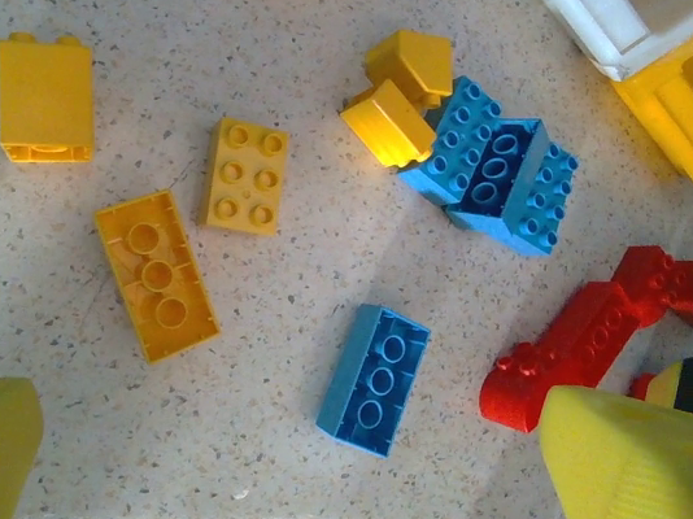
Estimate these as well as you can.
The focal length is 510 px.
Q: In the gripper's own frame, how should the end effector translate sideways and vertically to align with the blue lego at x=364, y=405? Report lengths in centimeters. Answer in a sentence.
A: Go 3.5cm to the right and 11.0cm down.
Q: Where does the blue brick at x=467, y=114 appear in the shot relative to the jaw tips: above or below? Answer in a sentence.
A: The blue brick at x=467, y=114 appears above the jaw tips in the shot.
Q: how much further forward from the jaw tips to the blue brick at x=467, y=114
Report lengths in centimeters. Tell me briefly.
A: Estimated 19.7cm.
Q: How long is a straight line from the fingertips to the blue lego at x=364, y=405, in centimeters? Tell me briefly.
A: About 15.6cm straight-line.
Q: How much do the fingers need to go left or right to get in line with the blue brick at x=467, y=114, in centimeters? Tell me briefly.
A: Close to 9.3cm to the right.
